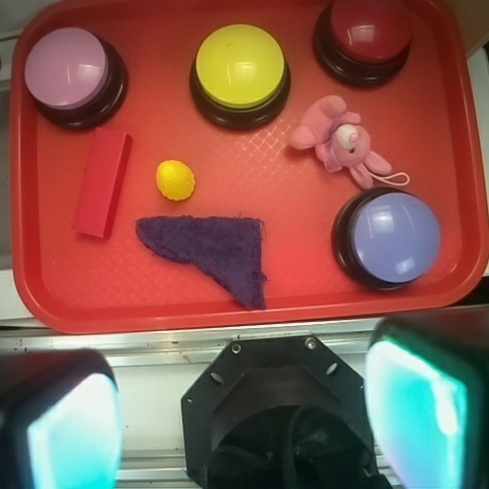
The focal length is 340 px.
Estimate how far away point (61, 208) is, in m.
0.299
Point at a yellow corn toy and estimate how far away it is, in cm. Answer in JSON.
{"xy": [174, 179], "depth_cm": 28.0}
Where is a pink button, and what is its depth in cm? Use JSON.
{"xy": [67, 70], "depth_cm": 27.2}
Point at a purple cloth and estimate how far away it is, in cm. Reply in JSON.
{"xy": [212, 251], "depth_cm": 29.1}
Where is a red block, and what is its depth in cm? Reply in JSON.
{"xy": [103, 183], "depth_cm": 28.8}
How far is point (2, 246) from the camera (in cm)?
31.0
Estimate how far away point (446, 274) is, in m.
0.303
